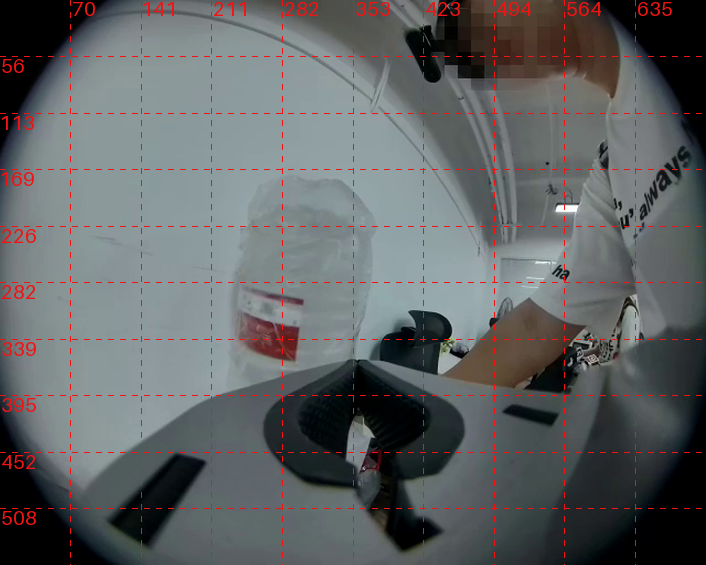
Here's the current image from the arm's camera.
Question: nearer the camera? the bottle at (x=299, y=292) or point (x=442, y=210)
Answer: The bottle at (x=299, y=292) is in front.

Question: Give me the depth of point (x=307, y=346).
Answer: Roughly 23.0 centimeters.

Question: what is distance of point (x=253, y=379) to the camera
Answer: About 21.3 centimeters.

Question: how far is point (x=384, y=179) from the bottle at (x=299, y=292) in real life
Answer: Roughly 69.0 centimeters in a straight line.

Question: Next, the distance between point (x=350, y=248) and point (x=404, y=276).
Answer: Around 63.4 centimeters, point to point.

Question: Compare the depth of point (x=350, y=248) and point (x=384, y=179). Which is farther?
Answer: Point (x=384, y=179) is more distant.

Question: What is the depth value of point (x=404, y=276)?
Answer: It's 82.3 centimeters away.

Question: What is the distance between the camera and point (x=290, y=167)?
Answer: Estimated at 41.4 centimeters.

